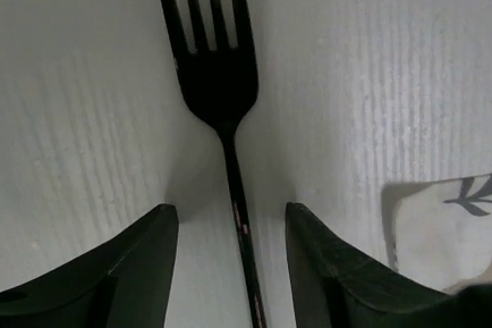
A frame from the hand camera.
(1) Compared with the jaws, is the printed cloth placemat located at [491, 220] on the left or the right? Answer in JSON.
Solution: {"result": "right"}
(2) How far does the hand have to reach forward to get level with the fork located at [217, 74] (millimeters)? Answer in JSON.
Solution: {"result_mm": 20}
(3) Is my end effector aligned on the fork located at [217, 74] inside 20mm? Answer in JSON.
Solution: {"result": false}
